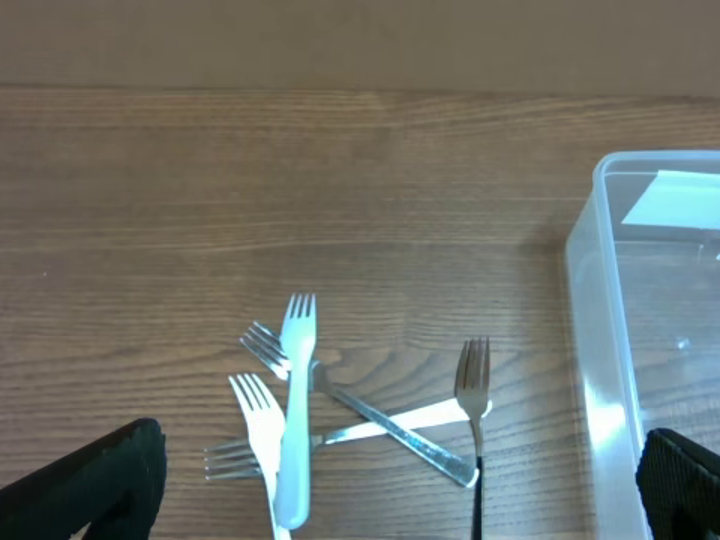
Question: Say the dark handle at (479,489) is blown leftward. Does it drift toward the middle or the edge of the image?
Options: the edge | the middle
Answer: the middle

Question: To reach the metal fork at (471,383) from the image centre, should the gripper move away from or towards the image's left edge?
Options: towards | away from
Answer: away from

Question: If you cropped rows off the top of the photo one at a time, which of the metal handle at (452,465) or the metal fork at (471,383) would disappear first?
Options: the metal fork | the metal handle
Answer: the metal fork

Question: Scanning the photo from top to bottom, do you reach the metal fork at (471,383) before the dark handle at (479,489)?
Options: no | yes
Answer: yes

